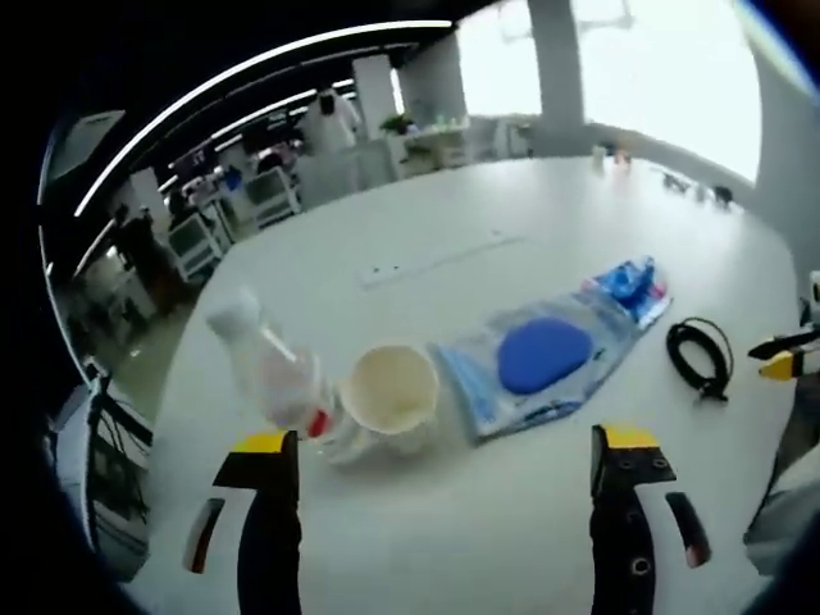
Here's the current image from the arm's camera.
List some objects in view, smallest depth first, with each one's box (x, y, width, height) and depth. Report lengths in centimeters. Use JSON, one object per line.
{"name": "small bottle", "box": [206, 290, 131, 148], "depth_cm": 14.4}
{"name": "white paper cup", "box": [338, 345, 101, 109], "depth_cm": 21.5}
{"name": "blue plastic package", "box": [433, 258, 238, 181], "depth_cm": 27.4}
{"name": "white power strip", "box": [359, 229, 162, 59], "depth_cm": 44.3}
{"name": "office chair", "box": [246, 167, 56, 64], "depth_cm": 198.2}
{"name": "green potted plant", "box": [381, 113, 32, 23], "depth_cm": 267.8}

